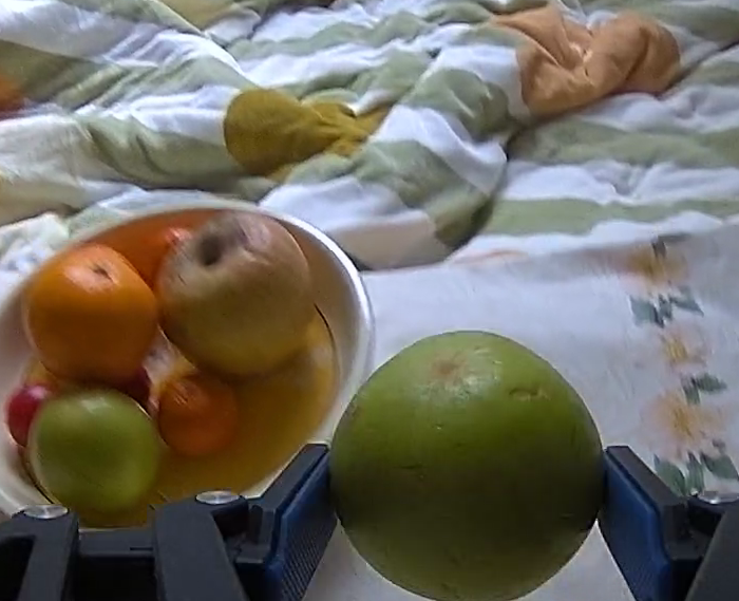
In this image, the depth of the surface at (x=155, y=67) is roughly 35.2 inches.
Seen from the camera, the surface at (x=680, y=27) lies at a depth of 33.9 inches.
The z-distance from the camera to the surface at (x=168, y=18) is 36.9 inches.
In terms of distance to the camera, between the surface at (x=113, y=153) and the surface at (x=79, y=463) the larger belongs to the surface at (x=113, y=153).
